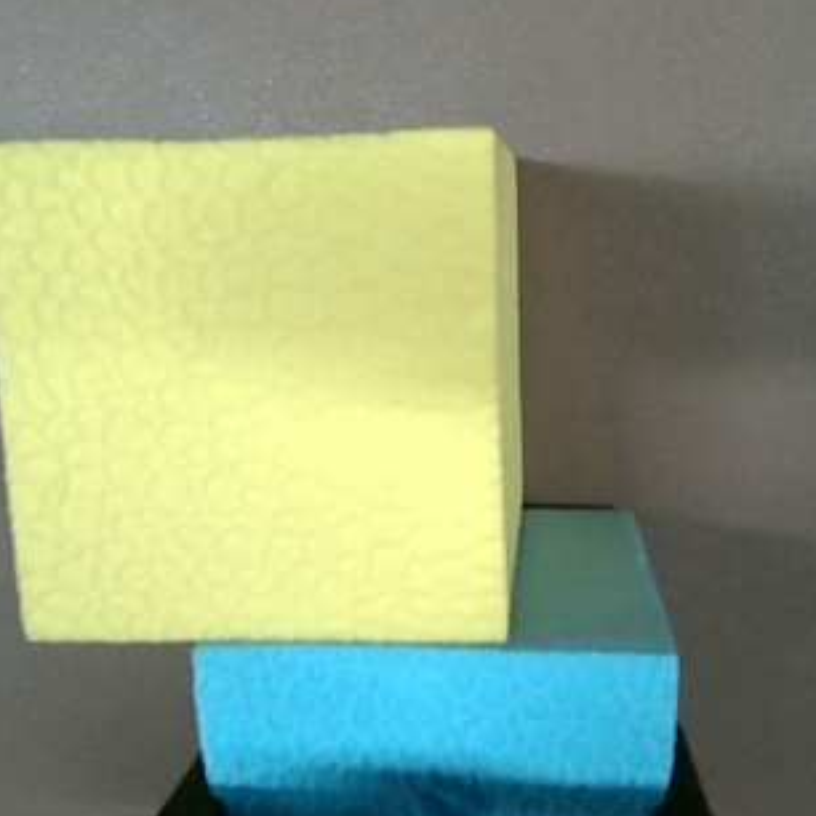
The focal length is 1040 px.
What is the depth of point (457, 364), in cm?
11.8
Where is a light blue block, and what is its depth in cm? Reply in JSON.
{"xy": [438, 806], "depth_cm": 12.8}
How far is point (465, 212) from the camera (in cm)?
11.5
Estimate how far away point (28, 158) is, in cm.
11.5
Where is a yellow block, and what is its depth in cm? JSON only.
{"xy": [254, 340], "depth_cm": 11.8}
